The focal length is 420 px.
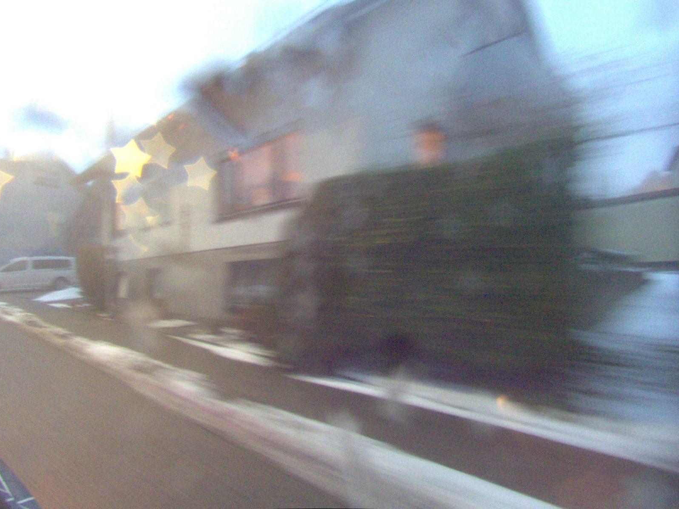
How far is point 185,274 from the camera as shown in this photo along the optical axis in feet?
34.1

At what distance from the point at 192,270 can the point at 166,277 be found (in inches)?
71.0

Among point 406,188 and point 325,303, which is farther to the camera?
point 325,303

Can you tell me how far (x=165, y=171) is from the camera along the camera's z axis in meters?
11.4

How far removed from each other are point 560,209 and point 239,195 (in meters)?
7.09

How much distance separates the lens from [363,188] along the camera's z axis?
483 cm

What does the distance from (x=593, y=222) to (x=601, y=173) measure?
0.36m

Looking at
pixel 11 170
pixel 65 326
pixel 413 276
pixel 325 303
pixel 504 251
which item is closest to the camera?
pixel 504 251

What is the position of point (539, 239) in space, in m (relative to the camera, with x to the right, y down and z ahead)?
(1.64, -0.12, 3.53)

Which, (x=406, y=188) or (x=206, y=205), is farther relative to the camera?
(x=206, y=205)

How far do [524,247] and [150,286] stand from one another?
11.0 metres

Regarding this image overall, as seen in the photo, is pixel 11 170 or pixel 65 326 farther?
pixel 11 170

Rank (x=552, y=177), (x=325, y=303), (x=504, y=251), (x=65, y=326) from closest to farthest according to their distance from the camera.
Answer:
(x=552, y=177) < (x=504, y=251) < (x=325, y=303) < (x=65, y=326)

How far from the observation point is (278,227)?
313 inches

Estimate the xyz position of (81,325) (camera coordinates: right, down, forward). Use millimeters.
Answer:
(-5703, 1534, 9184)

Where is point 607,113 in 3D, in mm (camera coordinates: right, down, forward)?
(2156, -1102, 3467)

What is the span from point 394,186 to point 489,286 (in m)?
1.44

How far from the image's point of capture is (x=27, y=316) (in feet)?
35.9

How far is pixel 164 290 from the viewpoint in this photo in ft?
37.6

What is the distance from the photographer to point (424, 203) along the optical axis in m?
4.24

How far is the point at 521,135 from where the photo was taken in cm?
379

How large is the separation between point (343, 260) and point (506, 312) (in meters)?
1.92

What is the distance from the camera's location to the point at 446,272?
4.09 meters
